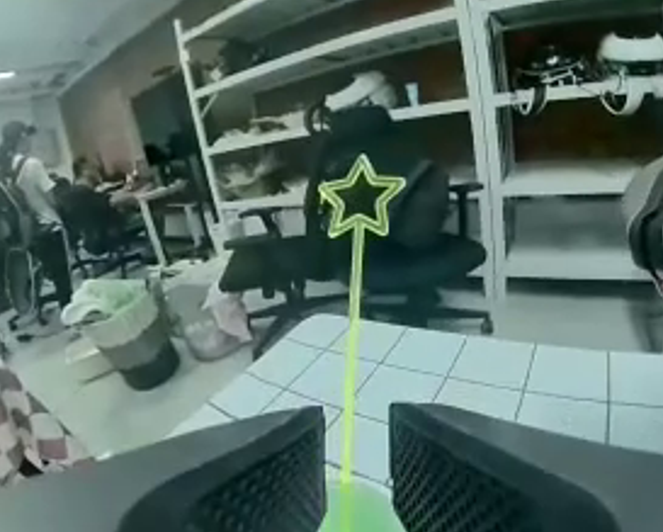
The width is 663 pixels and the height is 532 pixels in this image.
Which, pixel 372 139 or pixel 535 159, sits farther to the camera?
pixel 535 159

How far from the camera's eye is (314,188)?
172.0cm

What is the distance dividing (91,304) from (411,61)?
2.308 meters

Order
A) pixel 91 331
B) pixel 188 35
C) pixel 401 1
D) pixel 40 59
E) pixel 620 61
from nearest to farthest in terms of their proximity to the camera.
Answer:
pixel 620 61
pixel 91 331
pixel 401 1
pixel 188 35
pixel 40 59

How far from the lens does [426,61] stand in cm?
210.8

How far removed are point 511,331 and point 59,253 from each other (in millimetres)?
2812

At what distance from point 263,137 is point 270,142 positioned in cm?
18.7

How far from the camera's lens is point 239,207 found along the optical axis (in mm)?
2660

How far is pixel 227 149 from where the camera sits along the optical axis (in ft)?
8.138

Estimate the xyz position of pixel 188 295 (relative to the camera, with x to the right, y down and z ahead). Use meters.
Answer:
(-0.874, 0.185, 2.190)

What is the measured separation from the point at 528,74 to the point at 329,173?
1.072 meters

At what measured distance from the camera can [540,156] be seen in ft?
6.605

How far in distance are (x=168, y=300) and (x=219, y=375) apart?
722mm

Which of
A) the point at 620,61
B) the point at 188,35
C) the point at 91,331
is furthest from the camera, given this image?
the point at 188,35

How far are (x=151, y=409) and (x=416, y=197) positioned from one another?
1536 millimetres

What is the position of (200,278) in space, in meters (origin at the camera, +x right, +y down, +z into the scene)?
(-0.867, 0.087, 2.385)

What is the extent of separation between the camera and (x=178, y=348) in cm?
201.1

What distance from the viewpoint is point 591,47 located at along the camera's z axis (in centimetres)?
157.1

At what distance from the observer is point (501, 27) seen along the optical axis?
1745 millimetres

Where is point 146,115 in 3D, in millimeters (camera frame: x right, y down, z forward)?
(-1817, -1438, 3229)

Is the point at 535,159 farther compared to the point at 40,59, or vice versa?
the point at 40,59

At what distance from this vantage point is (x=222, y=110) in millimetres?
2905

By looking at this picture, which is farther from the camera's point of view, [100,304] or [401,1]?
[401,1]
